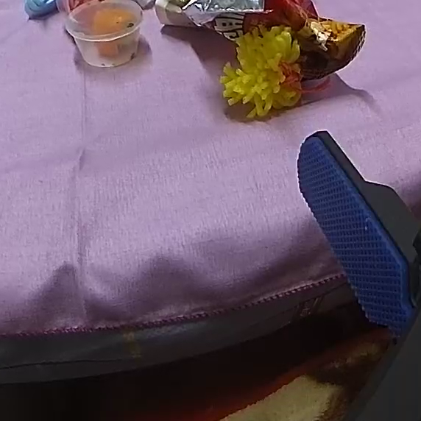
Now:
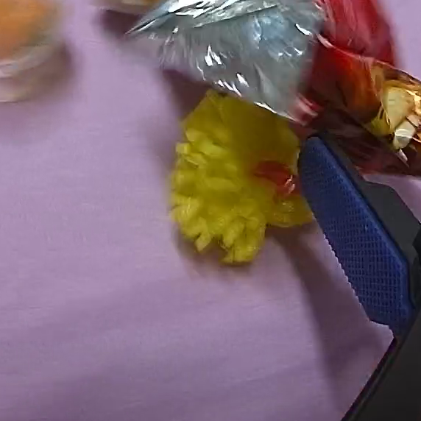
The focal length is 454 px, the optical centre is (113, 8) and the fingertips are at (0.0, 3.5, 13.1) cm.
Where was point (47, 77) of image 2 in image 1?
[134, 55]
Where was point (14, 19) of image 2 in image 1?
[114, 21]
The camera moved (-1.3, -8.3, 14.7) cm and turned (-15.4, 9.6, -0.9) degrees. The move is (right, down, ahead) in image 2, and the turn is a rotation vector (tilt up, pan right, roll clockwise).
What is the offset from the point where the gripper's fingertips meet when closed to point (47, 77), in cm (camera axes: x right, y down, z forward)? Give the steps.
Match in image 1: (134, 55)
Lens distortion: small
With the camera's turn undone = (134, 55) rotated by (15.4, -9.6, 0.9) degrees = (57, -69)
Disparity in y = -69 - 77 = -146 px
Pixels from centre = -69 - 8 = -77 px
Depth = (focal length * move down - pixels from centre * move ahead) / disparity = (454 * (-8.3) - (-77) * 14.7) / (-146) = (-3768.2 - (-1131.9)) / (-146) = -2636.3 / (-146) = 18.1 cm
Right of the camera = (x - centre x) * depth / focal length = (47 - 113) * 18.1 / 454 = -2.6 cm
Down from the camera = (y - centre y) * depth / focal length = (77 - 8) * 18.1 / 454 = 2.8 cm
Offset = (right, down, depth) - fingertips = (-2.6, 2.8, 18.1) - (0.0, 3.5, 13.1) = (-2.6, -0.7, 5.0) cm
Between the fingers? no
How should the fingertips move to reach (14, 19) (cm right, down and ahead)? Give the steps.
Match in image 1: (114, 21)
Lens distortion: small
With the camera's turn undone = (114, 21) rotated by (15.4, -9.6, 0.9) degrees = (36, -105)
Disparity in y = -105 - 19 = -124 px
Pixels from centre = -105 - 8 = -113 px
Depth = (focal length * move down - pixels from centre * move ahead) / disparity = (454 * (-8.3) - (-113) * 14.7) / (-124) = (-3768.2 - (-1661.1)) / (-124) = -2107.1 / (-124) = 17.0 cm
Right of the camera = (x - centre x) * depth / focal length = (14 - 113) * 17.0 / 454 = -3.7 cm
Down from the camera = (y - centre y) * depth / focal length = (19 - 8) * 17.0 / 454 = 0.4 cm
Offset = (right, down, depth) - fingertips = (-3.7, 0.4, 17.0) - (0.0, 3.5, 13.1) = (-3.7, -3.1, 3.9) cm
Between the fingers? no
